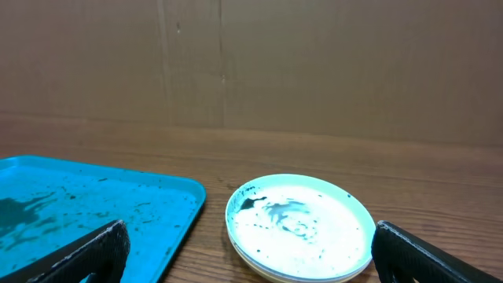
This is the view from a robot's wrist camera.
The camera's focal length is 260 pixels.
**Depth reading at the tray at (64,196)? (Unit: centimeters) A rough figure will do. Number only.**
39

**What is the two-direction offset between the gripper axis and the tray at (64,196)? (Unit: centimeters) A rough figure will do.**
left: 29; down: 17

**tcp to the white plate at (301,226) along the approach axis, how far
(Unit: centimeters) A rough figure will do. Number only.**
18

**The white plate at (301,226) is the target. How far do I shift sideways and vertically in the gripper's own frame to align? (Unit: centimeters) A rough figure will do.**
right: 7; down: 16

